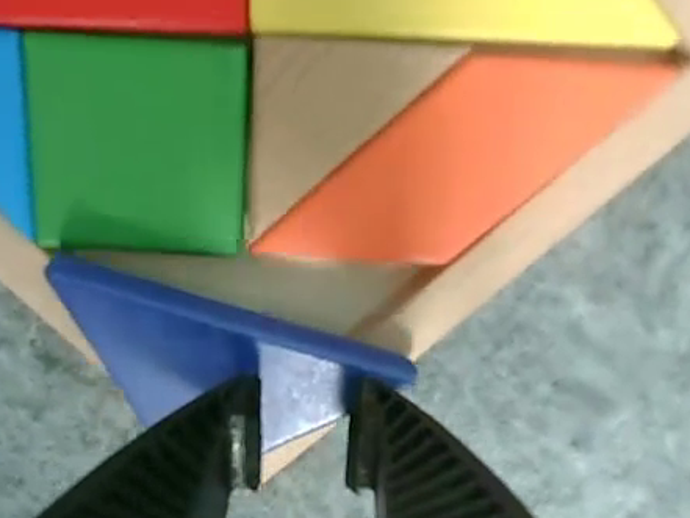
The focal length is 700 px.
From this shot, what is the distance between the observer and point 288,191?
4.74 inches

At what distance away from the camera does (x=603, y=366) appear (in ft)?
0.47

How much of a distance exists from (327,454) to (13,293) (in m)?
0.07

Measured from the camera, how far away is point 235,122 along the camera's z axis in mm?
115

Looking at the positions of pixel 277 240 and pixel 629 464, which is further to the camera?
pixel 629 464

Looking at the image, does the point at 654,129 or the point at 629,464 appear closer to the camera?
the point at 654,129

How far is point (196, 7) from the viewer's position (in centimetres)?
10.8

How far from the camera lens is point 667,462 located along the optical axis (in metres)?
0.15

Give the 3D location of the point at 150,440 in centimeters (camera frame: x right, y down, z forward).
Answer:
(-2.8, 2.7, 10.2)

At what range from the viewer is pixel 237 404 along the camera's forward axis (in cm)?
11.4

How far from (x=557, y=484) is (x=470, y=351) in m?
0.04

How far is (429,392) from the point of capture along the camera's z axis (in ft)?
0.47

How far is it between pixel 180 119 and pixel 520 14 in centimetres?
5.7

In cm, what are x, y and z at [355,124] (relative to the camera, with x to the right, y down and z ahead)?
(0.2, -2.2, 11.7)

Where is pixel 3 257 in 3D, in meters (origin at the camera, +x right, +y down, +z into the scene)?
(-0.061, 0.000, 0.123)

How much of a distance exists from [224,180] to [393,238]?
0.03 metres

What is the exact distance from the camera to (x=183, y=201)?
12.0 cm

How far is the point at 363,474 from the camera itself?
0.12 m

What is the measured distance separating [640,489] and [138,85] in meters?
0.13

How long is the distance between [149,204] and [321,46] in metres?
0.04
